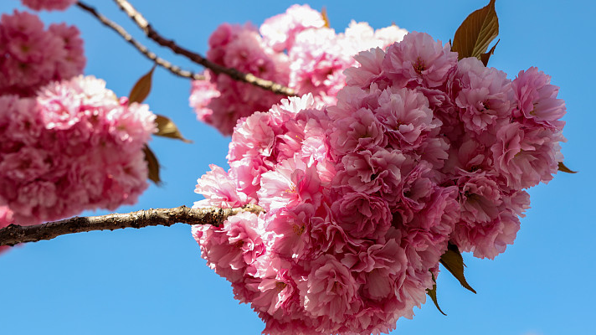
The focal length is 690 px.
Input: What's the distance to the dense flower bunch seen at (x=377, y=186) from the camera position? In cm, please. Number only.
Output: 37.2
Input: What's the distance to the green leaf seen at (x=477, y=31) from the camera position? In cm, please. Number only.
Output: 45.7
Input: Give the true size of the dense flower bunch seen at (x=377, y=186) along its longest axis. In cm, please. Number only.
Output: 21.7
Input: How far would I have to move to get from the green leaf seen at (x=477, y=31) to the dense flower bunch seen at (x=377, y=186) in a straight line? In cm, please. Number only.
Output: 14.9
